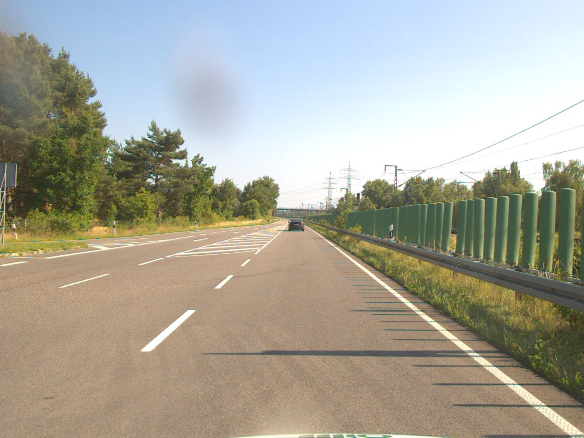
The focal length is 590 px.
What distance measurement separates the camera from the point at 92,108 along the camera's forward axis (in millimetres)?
53305

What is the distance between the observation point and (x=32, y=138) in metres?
41.1

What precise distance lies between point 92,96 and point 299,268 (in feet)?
138

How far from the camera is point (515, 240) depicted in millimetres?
10264

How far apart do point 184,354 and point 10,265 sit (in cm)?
1376

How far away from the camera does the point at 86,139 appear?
4422cm

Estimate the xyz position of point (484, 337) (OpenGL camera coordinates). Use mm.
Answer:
(2544, -1492, -7703)

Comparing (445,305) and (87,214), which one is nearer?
(445,305)

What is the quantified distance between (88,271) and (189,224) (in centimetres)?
5889

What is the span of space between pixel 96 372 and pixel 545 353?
4665mm

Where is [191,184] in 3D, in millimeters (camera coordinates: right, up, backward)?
(-11840, 3905, -70387)

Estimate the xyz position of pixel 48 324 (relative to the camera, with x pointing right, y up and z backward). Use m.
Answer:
(-3.51, -1.45, -8.65)

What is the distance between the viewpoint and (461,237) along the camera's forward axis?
44.7ft

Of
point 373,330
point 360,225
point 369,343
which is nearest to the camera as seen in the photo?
point 369,343

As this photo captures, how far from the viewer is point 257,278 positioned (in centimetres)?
1501

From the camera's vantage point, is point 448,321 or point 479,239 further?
point 479,239

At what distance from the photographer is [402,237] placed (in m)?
20.9

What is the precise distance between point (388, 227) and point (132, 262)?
33.7 feet

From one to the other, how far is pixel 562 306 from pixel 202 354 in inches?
191

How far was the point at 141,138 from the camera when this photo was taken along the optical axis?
70.7 m

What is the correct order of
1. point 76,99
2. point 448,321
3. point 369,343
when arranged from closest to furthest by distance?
point 369,343 < point 448,321 < point 76,99

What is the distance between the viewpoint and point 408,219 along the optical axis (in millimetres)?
19689

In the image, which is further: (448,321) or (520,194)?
(520,194)
